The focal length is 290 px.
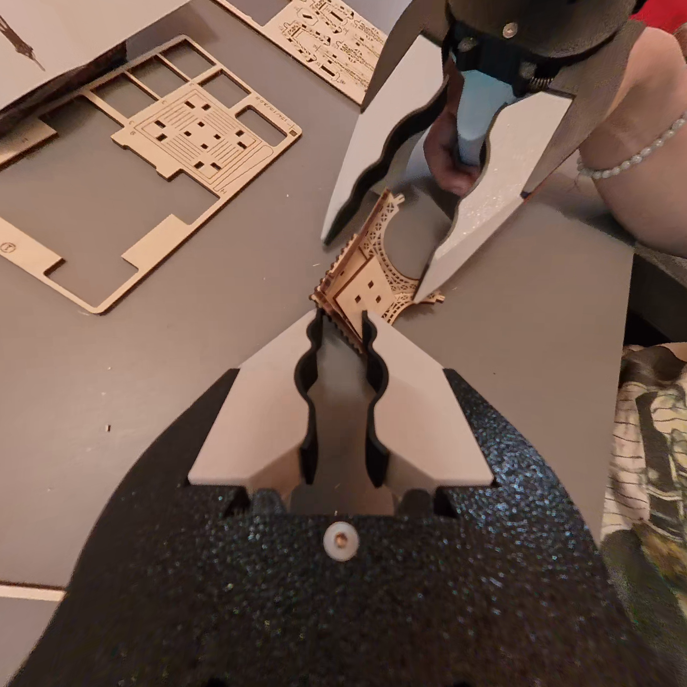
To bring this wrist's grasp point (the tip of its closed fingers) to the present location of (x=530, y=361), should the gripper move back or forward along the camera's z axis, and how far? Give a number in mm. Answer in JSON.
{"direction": "forward", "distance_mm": 53}

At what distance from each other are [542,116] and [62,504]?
0.25 metres

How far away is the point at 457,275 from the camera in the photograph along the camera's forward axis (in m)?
0.21

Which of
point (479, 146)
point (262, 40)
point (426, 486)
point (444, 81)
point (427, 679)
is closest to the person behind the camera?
point (427, 679)

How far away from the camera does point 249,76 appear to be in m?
0.19

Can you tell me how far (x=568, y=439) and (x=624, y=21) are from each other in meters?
0.21

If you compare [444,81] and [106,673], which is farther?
[444,81]

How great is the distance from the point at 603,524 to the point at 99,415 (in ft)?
1.08

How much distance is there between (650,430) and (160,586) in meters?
0.32

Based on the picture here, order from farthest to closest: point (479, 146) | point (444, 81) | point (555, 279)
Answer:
point (555, 279)
point (479, 146)
point (444, 81)

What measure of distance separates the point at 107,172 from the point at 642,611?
1.371ft

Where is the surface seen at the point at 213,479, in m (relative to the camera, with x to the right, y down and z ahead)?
(-0.029, 0.030, 0.064)

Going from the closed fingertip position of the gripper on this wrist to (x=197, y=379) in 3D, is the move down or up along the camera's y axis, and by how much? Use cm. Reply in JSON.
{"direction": "down", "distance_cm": 3.2}

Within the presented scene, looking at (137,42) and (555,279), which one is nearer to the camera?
(137,42)

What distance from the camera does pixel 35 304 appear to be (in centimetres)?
12.4

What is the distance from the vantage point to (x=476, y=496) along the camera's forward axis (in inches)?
2.40

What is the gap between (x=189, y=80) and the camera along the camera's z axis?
0.17m

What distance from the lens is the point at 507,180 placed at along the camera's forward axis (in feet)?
0.42

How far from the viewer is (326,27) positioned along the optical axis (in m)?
0.22

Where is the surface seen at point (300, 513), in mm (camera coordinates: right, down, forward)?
(-20, 80, 136)

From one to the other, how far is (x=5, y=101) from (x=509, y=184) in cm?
22.0

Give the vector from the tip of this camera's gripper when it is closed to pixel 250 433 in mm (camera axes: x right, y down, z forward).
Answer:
(-24, 38, -79)

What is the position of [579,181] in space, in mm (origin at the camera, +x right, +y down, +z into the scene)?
(236, -162, 289)

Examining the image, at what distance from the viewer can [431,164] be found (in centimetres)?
19.9

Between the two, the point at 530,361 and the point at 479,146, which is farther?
the point at 530,361

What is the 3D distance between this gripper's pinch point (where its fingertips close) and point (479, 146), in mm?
130

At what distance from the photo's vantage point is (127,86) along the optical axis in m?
0.16
